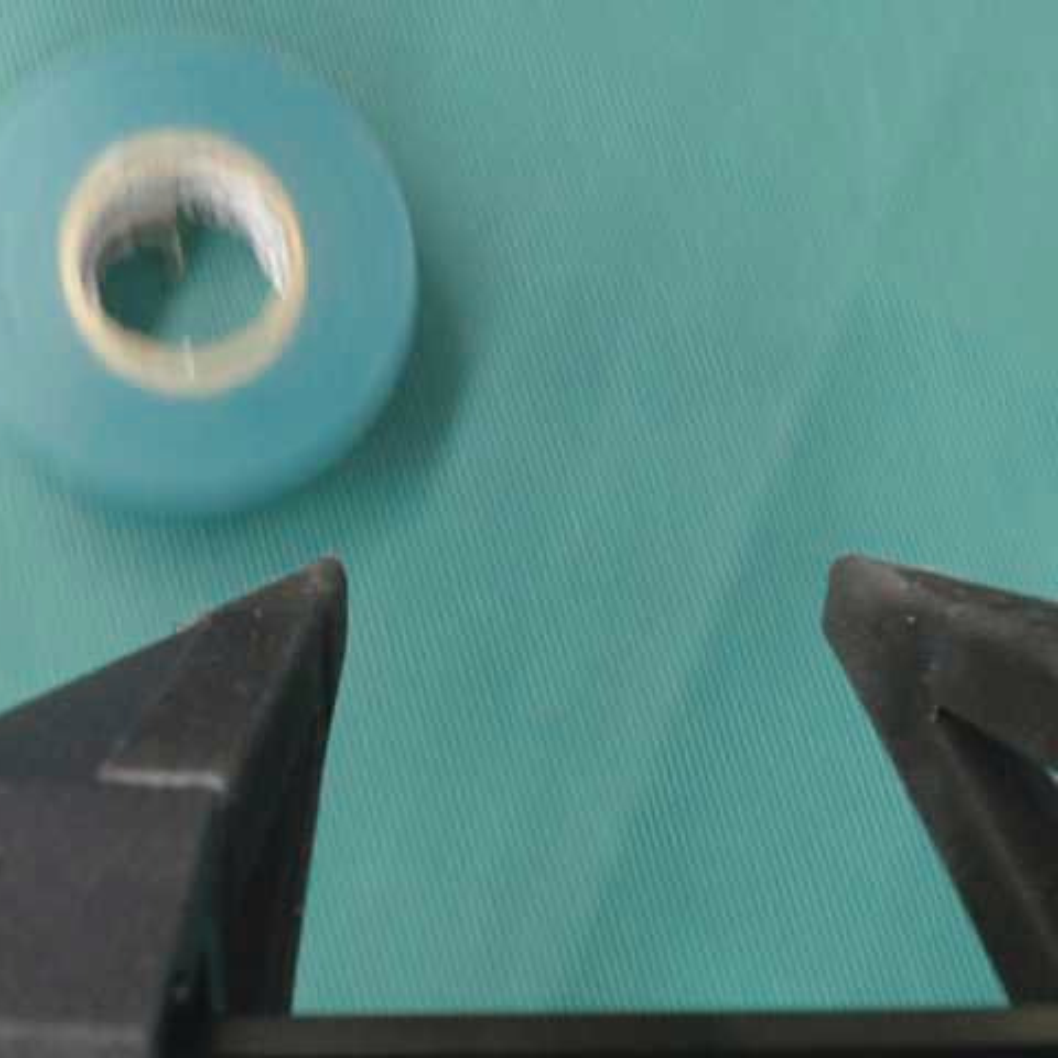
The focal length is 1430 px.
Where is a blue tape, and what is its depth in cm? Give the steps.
Pixel: (155, 450)
Edge pixels: (143, 48), (220, 507)
Span in the image = √((220 - 143)² + (507 - 48)²) = 465 px
Physical span ≈ 7.4 cm
Depth = focal length × physical span / span in the image = 1430 × 7.4 / 465 = 22.8 cm
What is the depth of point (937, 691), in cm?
13.6
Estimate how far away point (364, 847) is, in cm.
22.3
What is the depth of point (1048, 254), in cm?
25.2
